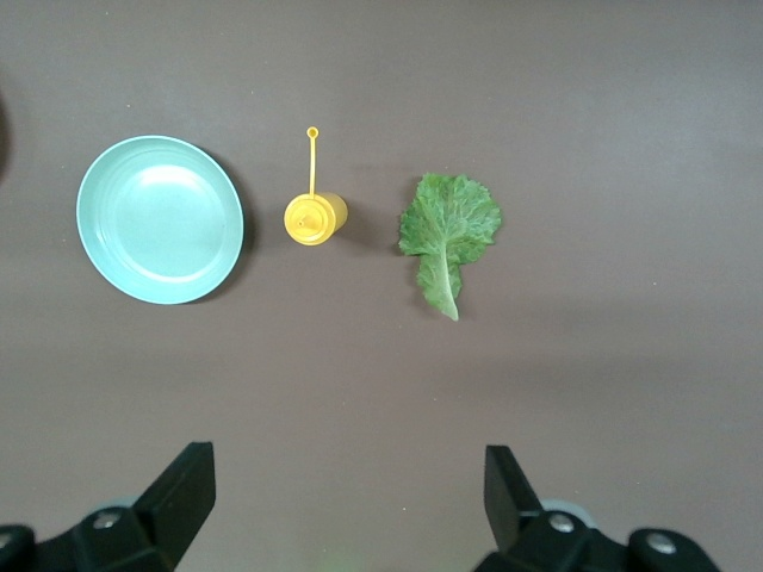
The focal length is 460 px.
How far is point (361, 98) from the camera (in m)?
0.537
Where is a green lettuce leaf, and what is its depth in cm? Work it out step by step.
Location: (451, 221)
Edge pixels: (420, 286), (470, 179)
Apparent size = sqrt((470 - 420)^2 + (286 - 179)^2) = 118 px
Real size ≈ 14.0 cm
Depth = focal length * real size / apparent size = 460 * 14.0 / 118 = 54.6 cm
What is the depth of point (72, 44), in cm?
52.8
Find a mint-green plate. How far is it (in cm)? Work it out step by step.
Location: (160, 217)
Edge pixels: (98, 158), (221, 281)
Apparent size = sqrt((221 - 98)^2 + (281 - 158)^2) = 174 px
Real size ≈ 19.8 cm
Depth = focal length * real size / apparent size = 460 * 19.8 / 174 = 52.3 cm
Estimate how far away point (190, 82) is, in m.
0.535
